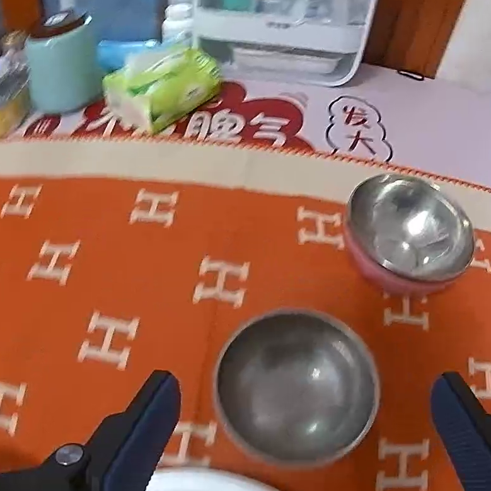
(1) If the mint canister drifted to the left in the image and the tissue pack didn't move, would the two get closer horizontally?
Solution: No
(2) For the tissue pack to have a smaller x coordinate than the mint canister, which way must the x-axis increase across the image: left or right?
Solution: Left
(3) After spinning the image half a turn, is the tin near (5, 99) on the left-hand side?
Solution: No
